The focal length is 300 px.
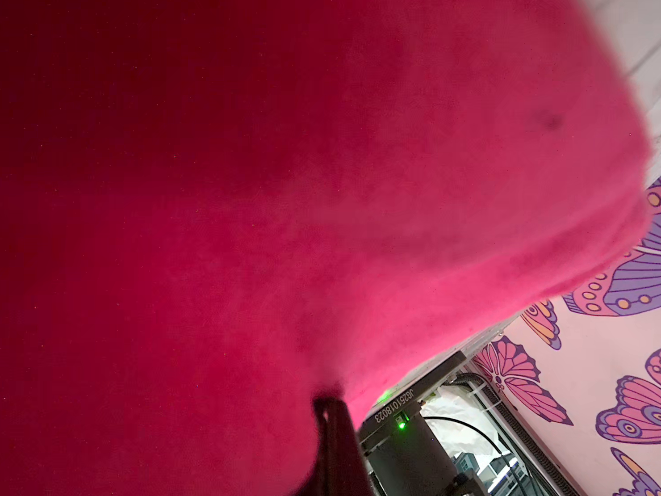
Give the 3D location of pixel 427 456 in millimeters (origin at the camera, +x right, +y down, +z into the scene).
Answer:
(81, 163, 253)

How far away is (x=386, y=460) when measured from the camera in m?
0.259

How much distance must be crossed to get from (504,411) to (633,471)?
0.174 meters

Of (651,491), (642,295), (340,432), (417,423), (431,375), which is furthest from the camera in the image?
(651,491)

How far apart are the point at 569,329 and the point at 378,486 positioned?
33.7cm

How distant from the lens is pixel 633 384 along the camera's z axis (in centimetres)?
37.9

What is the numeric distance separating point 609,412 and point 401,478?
0.366 meters

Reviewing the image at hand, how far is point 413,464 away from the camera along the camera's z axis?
0.250 m

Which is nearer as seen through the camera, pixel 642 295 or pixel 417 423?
pixel 417 423

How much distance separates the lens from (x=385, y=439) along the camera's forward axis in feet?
0.860

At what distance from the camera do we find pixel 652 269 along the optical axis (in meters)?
0.331

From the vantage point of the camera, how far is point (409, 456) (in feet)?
0.830

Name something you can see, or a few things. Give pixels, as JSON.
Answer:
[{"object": "crimson t-shirt", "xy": [235, 212]}]

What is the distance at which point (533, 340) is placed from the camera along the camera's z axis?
48.1 cm

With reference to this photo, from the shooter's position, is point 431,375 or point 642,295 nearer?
point 431,375

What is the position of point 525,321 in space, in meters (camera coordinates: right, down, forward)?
(0.314, 0.110, 0.485)

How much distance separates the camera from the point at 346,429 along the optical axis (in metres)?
0.079

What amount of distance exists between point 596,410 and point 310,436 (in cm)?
55.2
